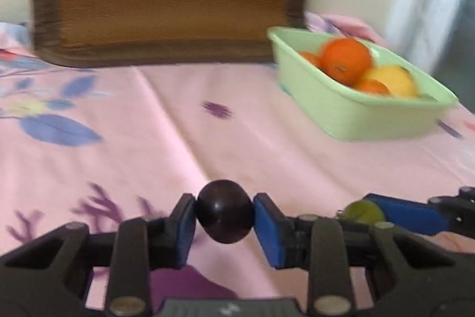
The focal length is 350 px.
What is the true 3D distance from the pink cloth near (175,136) to the dark purple plum near (224,218), in cm? Tell me briefly. Straight line: 12.3 cm.
Hey, how wide's the dark purple plum, in cm? Tell me briefly. Best guess: 2.3 cm.
